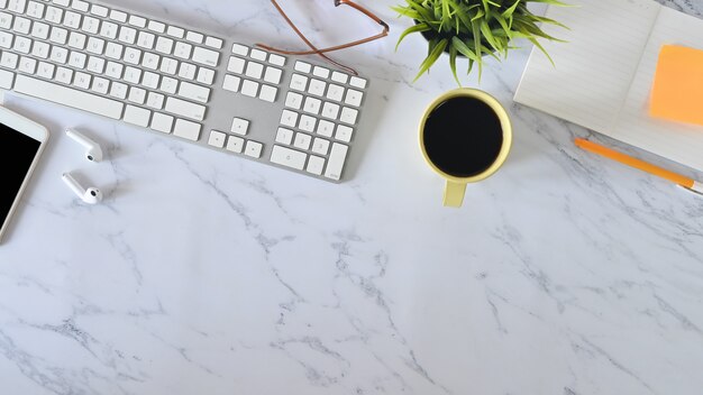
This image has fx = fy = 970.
distance from camera to the green plant leaf at (431, 56):
92.1 cm
the yellow coffee mug at (494, 162) distance from viewpoint:
94.1 cm
the black coffee in mug at (463, 136) width:
7.8 cm
line length the keyboard number pad at (318, 120) to the yellow coffee mug at (494, 162):
17.9 cm
the keyboard number pad at (318, 120) - width:
7.4 cm
width of the yellow coffee mug at (494, 162):
8.8 cm
the orange pencil aperture needed:
0.8 cm
the green plant leaf at (431, 56) width across:
1.0 cm
